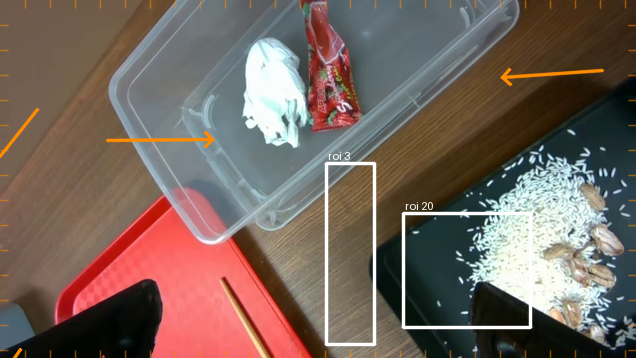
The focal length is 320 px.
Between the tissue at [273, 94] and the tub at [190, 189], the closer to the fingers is the tub.
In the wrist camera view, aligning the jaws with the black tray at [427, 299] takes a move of 10.5cm to the right and 15.9cm down.
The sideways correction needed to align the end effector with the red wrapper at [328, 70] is 1.1cm to the right.
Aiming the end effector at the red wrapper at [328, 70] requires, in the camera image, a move up.
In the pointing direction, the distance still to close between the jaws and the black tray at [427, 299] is 15.7cm.
